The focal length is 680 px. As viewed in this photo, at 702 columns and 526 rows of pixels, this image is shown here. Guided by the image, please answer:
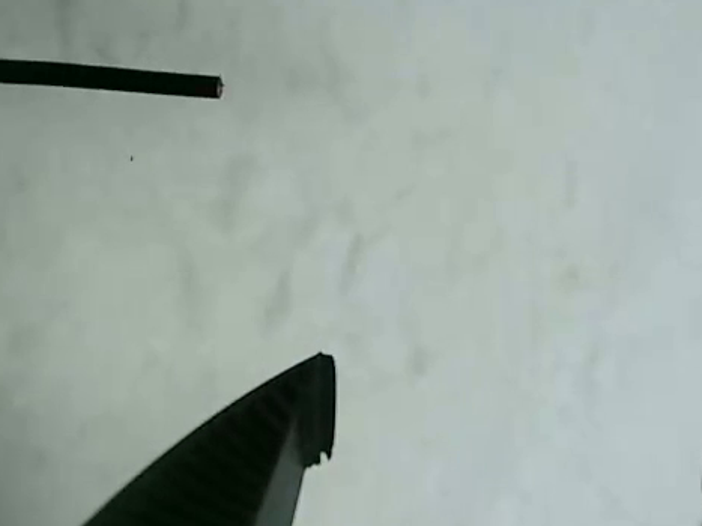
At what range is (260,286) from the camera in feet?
0.82

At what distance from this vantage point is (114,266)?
9.73 inches

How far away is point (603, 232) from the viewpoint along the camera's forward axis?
0.25 m

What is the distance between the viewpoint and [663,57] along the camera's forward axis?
0.25 metres

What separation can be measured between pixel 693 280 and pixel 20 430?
259 mm

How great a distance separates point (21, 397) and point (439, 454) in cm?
15.7

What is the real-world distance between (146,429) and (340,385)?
7.4cm

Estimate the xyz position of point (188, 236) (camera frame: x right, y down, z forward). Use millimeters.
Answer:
(-58, -9, 248)

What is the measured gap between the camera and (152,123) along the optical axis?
243 mm

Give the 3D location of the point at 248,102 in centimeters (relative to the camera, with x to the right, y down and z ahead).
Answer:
(-3.6, -5.6, 24.4)

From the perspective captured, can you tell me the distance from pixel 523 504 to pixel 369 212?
131 millimetres

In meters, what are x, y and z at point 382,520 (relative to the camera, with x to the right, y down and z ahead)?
(0.012, 0.102, 0.262)

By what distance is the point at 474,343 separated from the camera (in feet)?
0.84

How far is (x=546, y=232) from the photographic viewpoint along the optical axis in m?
0.25

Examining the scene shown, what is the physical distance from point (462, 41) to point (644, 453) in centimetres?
17.4

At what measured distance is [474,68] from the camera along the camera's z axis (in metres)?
0.25

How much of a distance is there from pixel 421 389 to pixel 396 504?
0.05 m

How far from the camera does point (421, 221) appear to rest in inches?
9.88
